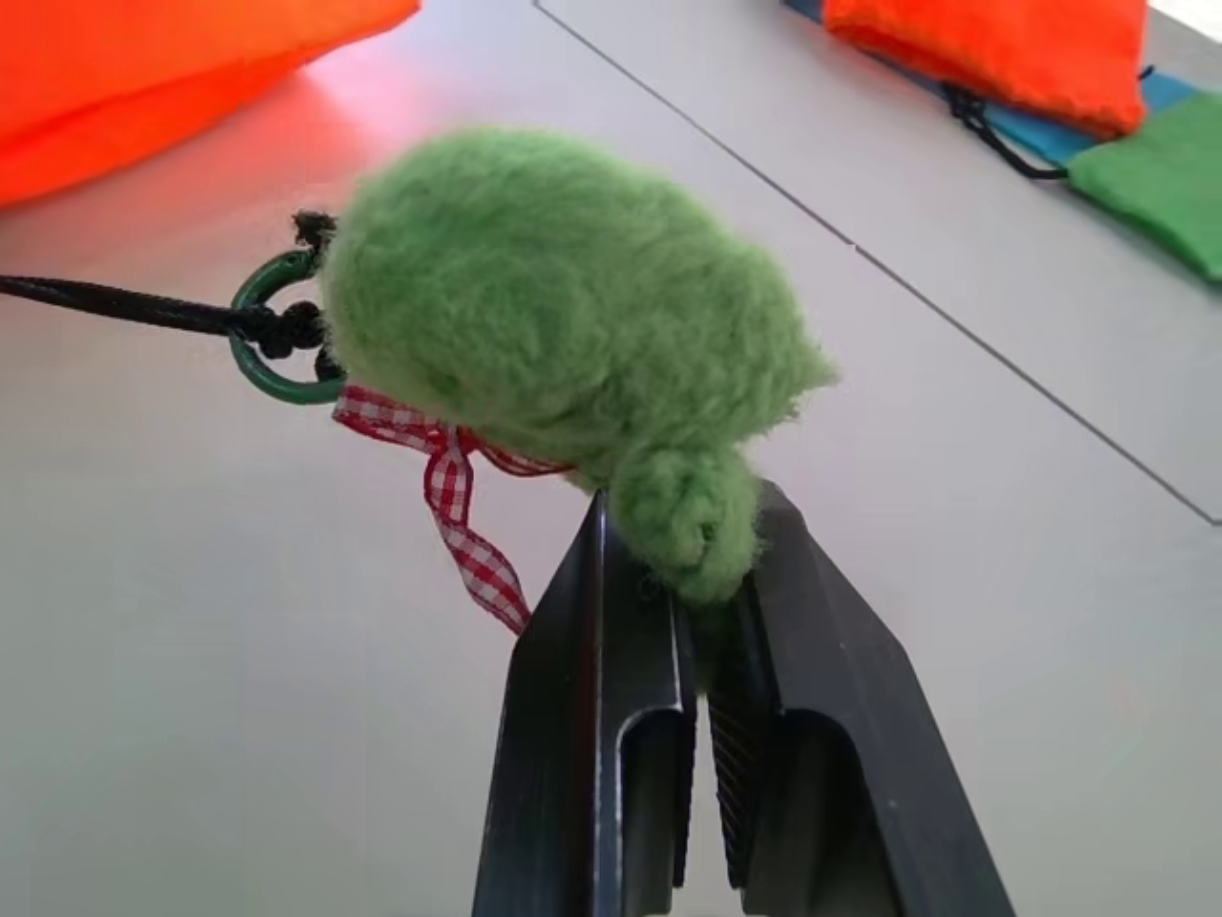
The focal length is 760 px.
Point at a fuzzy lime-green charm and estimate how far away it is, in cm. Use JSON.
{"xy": [556, 298], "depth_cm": 6.7}
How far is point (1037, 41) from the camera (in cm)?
32.0
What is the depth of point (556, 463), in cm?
7.6
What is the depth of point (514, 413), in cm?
7.0
